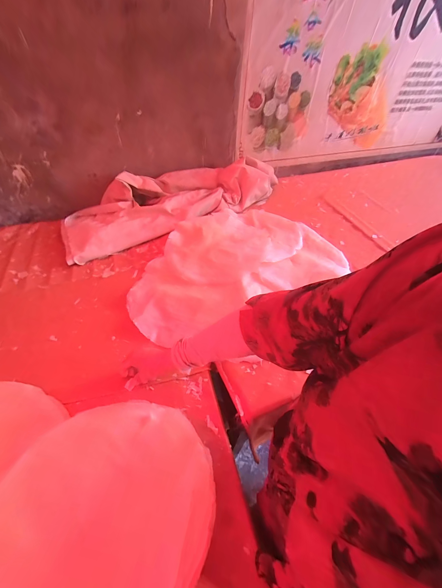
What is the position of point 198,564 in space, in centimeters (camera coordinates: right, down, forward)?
(-2.9, 35.2, 31.2)

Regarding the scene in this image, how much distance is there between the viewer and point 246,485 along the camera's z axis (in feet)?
3.417

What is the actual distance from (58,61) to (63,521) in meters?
1.166

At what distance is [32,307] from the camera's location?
690 millimetres

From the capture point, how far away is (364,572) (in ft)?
0.566

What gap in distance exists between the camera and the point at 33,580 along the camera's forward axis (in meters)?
0.352

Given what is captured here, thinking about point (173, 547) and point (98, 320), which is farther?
point (98, 320)

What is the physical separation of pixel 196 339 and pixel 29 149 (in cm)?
95.3

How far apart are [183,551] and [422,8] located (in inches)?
80.27

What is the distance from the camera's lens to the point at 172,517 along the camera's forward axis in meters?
0.375

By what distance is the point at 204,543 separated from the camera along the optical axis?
0.332m

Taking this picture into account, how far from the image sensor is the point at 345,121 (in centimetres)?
127.4

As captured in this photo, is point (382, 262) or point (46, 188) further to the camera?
point (46, 188)

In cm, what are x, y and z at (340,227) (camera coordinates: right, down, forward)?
(50.1, -27.7, 100.5)

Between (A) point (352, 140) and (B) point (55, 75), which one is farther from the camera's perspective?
(A) point (352, 140)

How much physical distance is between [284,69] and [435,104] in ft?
3.700

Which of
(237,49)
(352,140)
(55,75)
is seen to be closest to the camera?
(55,75)

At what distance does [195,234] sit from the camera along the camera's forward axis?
84.8cm

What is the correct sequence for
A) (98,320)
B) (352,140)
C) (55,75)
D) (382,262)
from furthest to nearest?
(352,140), (55,75), (98,320), (382,262)

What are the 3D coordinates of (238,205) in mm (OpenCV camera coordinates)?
(75, -379, 1026)

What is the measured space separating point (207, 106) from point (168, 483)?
121.6cm

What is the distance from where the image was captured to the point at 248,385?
55.2 cm

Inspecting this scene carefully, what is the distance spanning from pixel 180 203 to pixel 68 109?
470 mm
